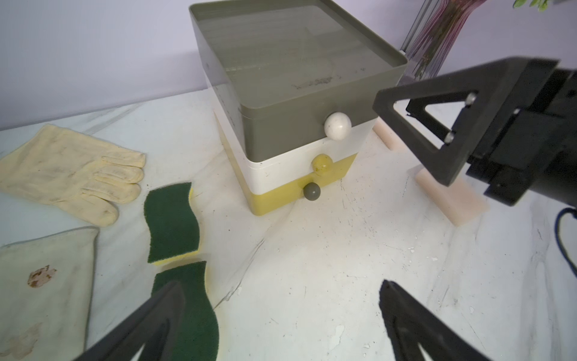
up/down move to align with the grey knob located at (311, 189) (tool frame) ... Down by 7.8cm.
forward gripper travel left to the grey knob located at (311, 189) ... 22.3cm.
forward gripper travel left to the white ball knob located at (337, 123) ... 15.2cm.
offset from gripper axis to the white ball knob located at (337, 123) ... Right by 5.7cm / up by 3.9cm.
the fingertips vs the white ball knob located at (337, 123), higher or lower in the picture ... Lower.
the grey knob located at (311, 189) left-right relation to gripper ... Right.
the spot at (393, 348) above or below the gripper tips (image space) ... Below.
